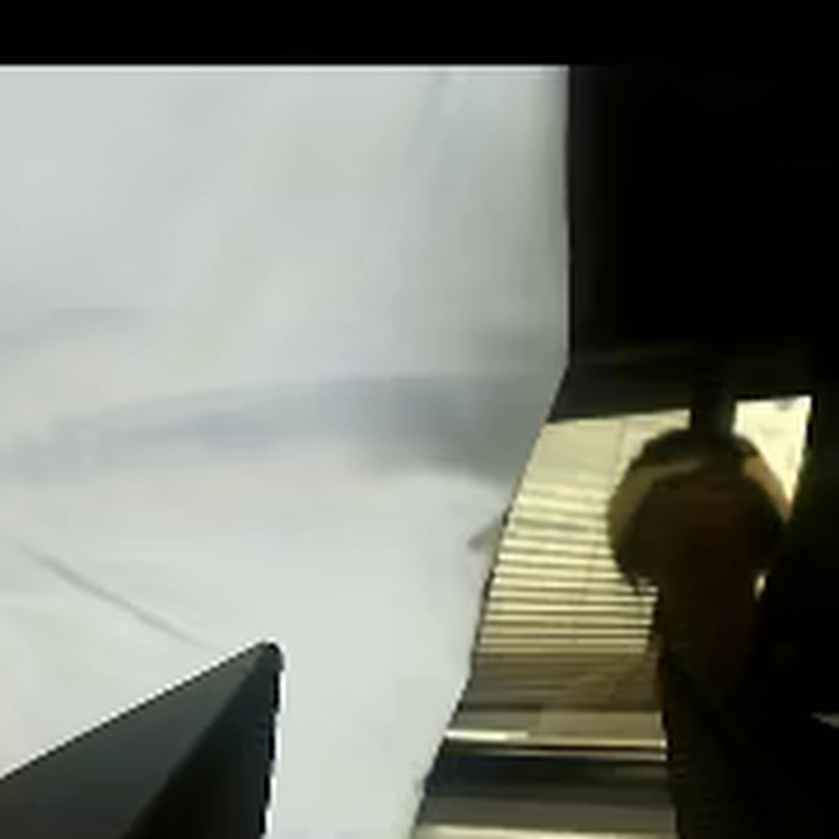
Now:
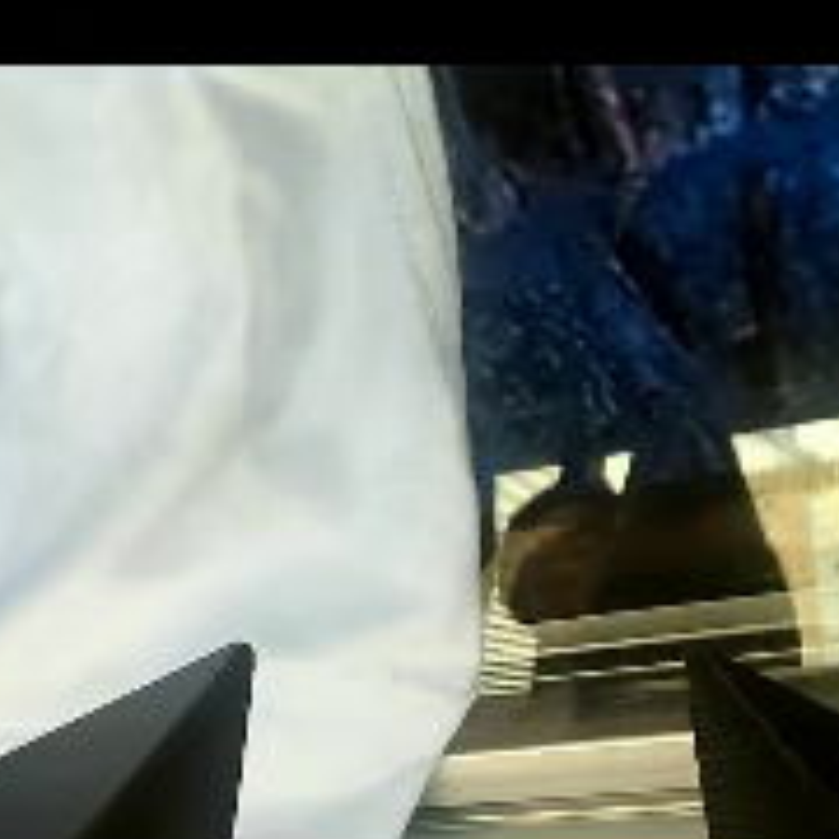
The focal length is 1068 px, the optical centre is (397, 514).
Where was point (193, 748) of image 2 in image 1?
on the gripper
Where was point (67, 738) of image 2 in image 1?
on the gripper
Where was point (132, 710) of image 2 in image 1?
on the gripper
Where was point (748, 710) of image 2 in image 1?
on the gripper
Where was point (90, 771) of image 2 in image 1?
on the gripper
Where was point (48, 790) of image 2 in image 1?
on the gripper
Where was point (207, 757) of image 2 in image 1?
on the gripper
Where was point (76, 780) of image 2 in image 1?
on the gripper
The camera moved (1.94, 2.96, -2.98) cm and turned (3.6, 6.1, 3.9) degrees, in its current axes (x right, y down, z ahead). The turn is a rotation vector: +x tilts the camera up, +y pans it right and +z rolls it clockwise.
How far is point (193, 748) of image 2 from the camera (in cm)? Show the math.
Match in image 1: it moves with the camera, so can't triangulate
Depth ~ 15.1 cm
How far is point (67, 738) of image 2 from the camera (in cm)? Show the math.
Match in image 1: it moves with the camera, so can't triangulate
Depth ~ 12.9 cm
